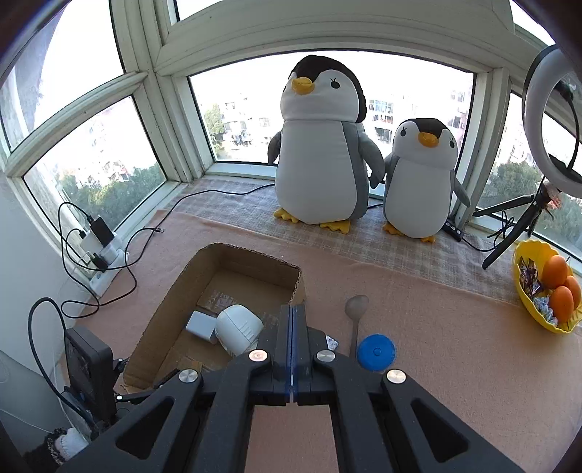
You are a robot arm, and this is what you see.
1. How much greater is the camera distance to pixel (256, 156) than to the blanket seen at (418, 328)? Measure in mm.
284
2. What's the z-distance of pixel (330, 329) from the camera? Measure in mm.
291
3. What depth would a depth sensor at the camera report for pixel (260, 428)? Measure in mm.
213
4. ok so pixel (347, 319) and pixel (119, 182), which one is further away from the camera in this shot
pixel (119, 182)
5. Which object, pixel (366, 227) or pixel (355, 383), has more distance to the camera?
pixel (366, 227)
